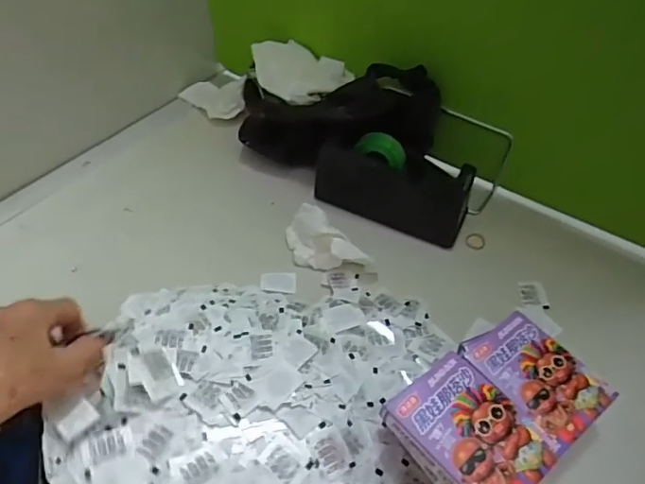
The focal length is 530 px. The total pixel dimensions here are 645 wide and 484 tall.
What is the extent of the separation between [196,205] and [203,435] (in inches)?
10.13

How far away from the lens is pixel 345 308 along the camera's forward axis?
0.444m

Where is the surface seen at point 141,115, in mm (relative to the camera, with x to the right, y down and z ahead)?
(-212, -148, 615)

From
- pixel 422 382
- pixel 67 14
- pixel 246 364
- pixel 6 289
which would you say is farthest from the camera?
pixel 67 14

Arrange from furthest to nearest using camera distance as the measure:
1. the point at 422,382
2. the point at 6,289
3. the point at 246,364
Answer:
the point at 6,289, the point at 246,364, the point at 422,382

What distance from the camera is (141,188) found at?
0.552 metres

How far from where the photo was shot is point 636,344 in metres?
0.537

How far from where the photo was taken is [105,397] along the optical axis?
1.158 ft

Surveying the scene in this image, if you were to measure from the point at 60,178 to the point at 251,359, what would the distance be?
0.313 meters

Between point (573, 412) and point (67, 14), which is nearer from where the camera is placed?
point (573, 412)

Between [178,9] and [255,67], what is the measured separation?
0.142 m

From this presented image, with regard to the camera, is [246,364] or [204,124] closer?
[246,364]

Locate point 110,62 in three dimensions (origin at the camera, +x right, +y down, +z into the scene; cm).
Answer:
(-23.7, -20.0, 58.6)

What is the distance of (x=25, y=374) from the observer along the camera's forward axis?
30.8cm

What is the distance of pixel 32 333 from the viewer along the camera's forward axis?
1.092 feet

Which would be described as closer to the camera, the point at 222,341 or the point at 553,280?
the point at 222,341

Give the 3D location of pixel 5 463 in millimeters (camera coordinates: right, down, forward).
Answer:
(-191, 133, 316)

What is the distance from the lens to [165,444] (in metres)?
0.348

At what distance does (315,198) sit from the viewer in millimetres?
543

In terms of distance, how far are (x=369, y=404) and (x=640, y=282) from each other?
32.8 cm

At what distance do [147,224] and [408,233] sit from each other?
0.259 meters

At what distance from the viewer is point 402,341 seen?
444mm

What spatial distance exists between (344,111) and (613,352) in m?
0.377
